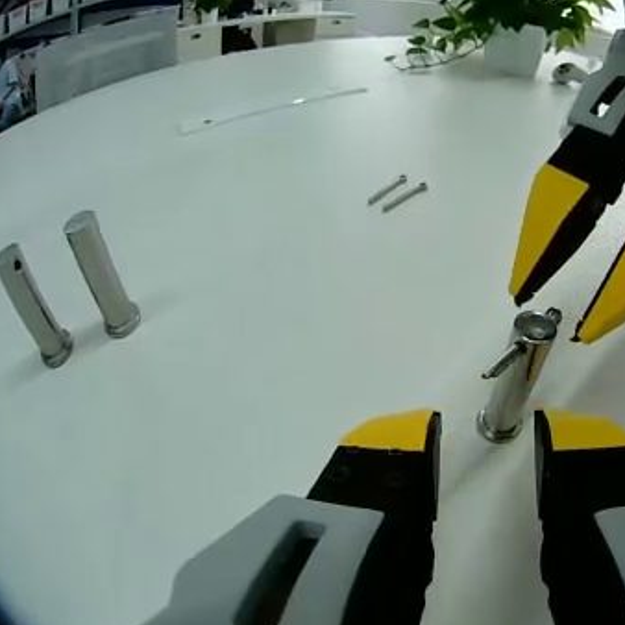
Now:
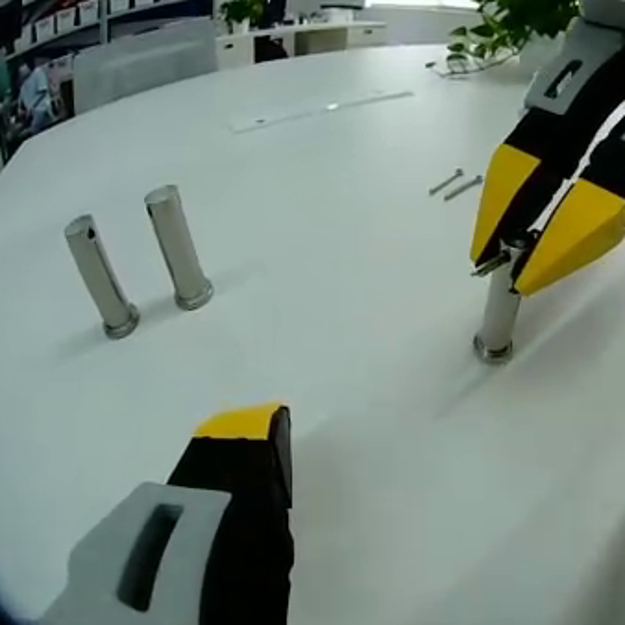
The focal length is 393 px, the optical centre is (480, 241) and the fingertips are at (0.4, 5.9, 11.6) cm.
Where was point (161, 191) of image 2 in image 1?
[79, 218]
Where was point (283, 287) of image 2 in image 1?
[209, 314]
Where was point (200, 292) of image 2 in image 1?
[127, 319]
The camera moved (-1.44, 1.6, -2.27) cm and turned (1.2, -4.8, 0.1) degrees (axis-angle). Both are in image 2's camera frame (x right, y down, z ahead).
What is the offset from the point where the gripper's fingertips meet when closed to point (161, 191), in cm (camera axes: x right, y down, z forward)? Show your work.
Same point in image 1: (79, 218)
Lens distortion: too large to triangulate
Depth ~ 14.5 cm
Right of the camera ~ -15.7 cm
Down from the camera ~ -2.5 cm
Offset = (right, down, depth) - fingertips = (-15.7, -2.5, 14.5) - (0.4, 5.9, 11.6) = (-16.1, -8.4, 2.9) cm
Would closing now pinch that exact spot? no
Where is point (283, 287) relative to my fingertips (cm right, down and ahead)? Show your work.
Same point in image 1: (209, 314)
Lens distortion: too large to triangulate
Depth ~ 19.7 cm
Right of the camera ~ -10.8 cm
Down from the camera ~ 2.5 cm
Offset = (right, down, depth) - fingertips = (-10.8, 2.5, 19.7) - (0.4, 5.9, 11.6) = (-11.2, -3.4, 8.1) cm
Would closing now pinch that exact spot? no
